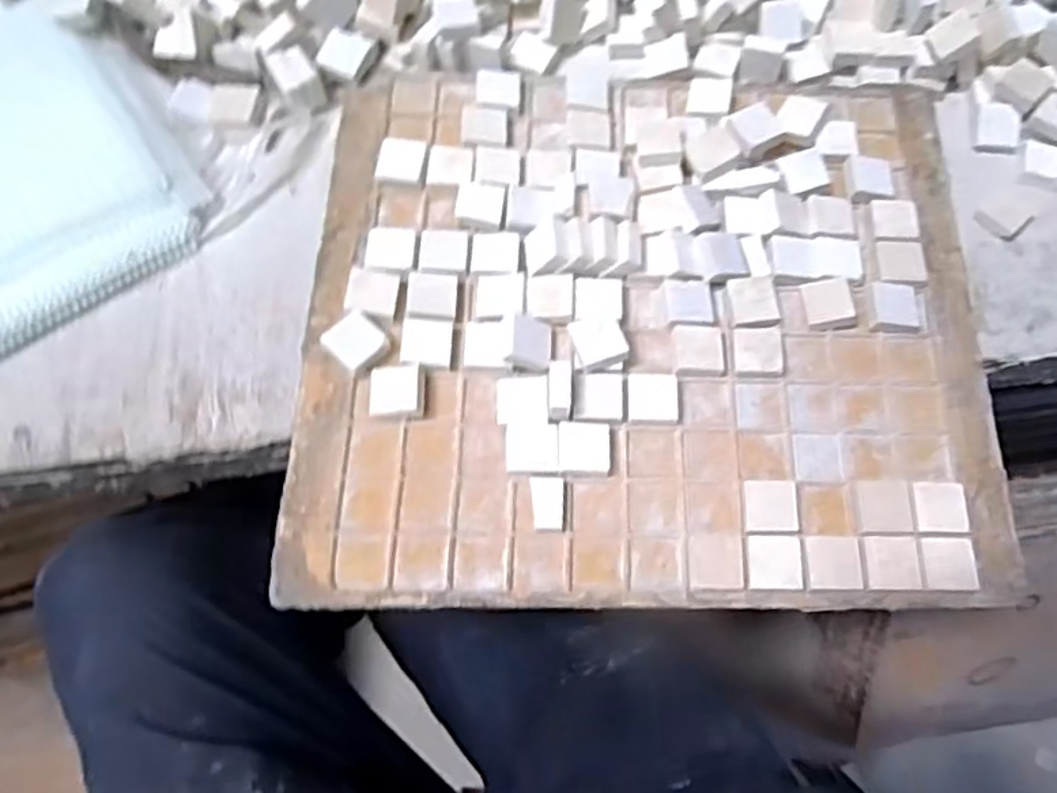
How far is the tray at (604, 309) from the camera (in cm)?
42.2
